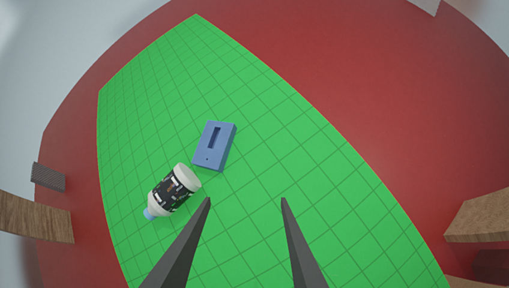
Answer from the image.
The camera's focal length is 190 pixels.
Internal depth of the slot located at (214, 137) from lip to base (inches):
0.7
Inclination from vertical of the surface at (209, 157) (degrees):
88
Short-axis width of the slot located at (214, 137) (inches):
0.6
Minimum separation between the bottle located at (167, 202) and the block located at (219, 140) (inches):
0.5
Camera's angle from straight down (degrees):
27
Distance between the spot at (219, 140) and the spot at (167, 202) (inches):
6.5
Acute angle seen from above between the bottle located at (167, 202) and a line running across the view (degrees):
41
